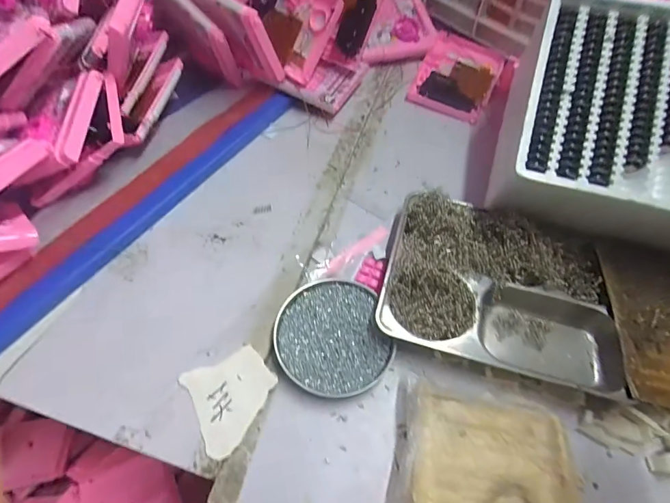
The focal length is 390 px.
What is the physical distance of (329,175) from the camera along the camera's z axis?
59.3 centimetres

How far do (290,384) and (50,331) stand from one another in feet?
0.953

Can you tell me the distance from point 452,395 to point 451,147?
0.405 metres

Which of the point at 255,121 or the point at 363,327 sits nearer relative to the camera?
the point at 363,327

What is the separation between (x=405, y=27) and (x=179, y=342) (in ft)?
2.193

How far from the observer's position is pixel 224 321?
0.464m

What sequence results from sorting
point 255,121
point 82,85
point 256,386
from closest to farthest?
point 256,386 < point 82,85 < point 255,121

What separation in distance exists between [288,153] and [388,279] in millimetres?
278

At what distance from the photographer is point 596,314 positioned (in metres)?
0.454

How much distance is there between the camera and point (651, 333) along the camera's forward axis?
430mm

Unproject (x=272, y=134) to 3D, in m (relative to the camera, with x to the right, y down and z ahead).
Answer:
(-0.102, -0.192, 0.634)

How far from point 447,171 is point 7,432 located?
3.021 feet

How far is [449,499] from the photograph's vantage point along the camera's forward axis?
35.8 centimetres

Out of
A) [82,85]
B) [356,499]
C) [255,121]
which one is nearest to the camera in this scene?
[356,499]

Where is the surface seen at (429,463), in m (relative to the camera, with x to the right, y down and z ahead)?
(0.090, 0.203, 0.371)

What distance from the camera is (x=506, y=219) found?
489mm

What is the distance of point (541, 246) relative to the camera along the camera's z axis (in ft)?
1.522

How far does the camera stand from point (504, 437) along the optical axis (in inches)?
15.23

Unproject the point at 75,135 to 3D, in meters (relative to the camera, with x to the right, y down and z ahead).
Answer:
(-0.309, -0.138, 0.462)

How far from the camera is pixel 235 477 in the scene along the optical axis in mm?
385

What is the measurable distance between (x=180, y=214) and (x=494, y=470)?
0.485 m

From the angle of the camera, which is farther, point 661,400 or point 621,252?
point 621,252

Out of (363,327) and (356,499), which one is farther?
(363,327)
